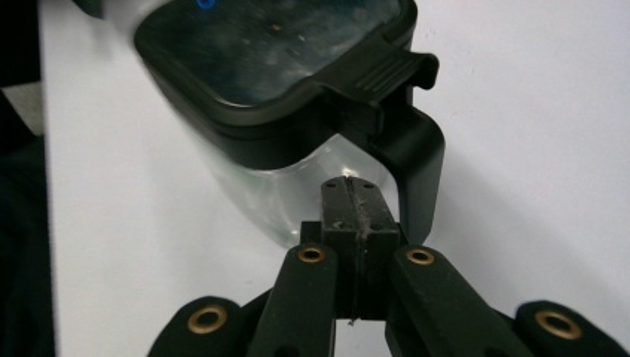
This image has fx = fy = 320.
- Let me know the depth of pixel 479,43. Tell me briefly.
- It's 21.8 centimetres away.
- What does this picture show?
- A black gripper is in front of a clear container with a black lid and handle, on a white surface.
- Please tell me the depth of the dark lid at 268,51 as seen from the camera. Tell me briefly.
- It's 9.1 centimetres away.
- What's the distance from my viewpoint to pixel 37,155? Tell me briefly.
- It's roughly 30.5 centimetres from the lens.
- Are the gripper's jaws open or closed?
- Closed
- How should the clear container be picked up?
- Hold it by the black handle on its side and keep it upright in case there is something inside.
